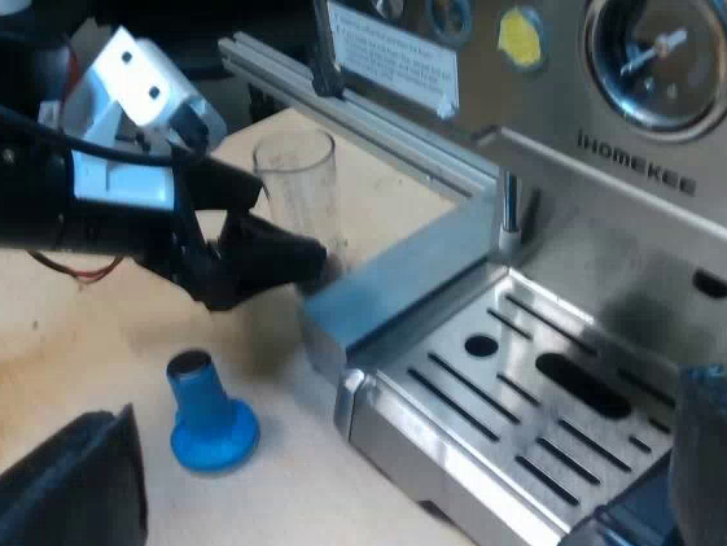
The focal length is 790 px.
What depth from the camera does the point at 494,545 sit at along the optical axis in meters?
0.379

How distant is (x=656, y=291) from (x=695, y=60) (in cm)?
22.5

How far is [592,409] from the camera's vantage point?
15.81 inches

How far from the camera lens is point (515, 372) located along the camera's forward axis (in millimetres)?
423

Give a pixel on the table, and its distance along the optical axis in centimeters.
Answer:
(288, 507), 44.2 centimeters

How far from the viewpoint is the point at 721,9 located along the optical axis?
0.179m

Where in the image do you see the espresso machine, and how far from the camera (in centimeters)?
(585, 104), 22.5 centimeters

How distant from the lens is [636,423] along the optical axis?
0.392 m

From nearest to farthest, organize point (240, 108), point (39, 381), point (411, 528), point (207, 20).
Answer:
point (411, 528) < point (39, 381) < point (207, 20) < point (240, 108)

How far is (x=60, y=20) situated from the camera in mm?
1188

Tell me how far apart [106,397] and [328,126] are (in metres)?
0.336

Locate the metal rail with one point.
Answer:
[353, 104]

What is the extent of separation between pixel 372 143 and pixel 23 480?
2.066 feet

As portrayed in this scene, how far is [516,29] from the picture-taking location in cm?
23.2

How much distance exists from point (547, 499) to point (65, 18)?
1.087 metres

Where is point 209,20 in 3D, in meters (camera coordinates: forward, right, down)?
(1.581, -0.303, -0.499)

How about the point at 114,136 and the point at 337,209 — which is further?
the point at 337,209

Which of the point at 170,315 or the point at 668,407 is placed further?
the point at 170,315

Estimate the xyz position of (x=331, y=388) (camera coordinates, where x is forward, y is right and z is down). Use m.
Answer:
(0.503, -0.021, 0.073)

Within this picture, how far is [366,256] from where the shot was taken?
0.597 m
